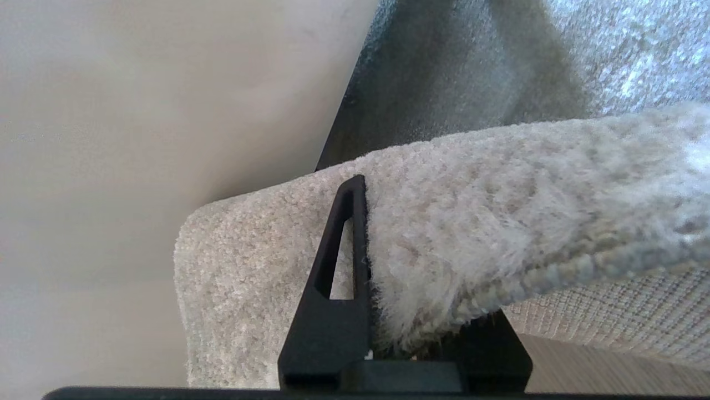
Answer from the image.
camera to the spot at pixel [466, 89] distance pls
The depth is 392 millimetres.
From where this photo was taken, how far away is the spot at pixel [553, 88]?
Around 330 millimetres.
which one is more distant the spot at pixel [459, 95] or the spot at pixel [254, 156]
The spot at pixel [459, 95] is deeper.
closer to camera: the spot at pixel [656, 49] or the spot at pixel [409, 137]?
The spot at pixel [656, 49] is nearer.
100 millimetres: is the spot at pixel [648, 91] farther than that from the camera?
Yes
What is the true 3D distance from the spot at pixel [553, 88] to the spot at pixel [648, 91]?
Close to 71 millimetres.
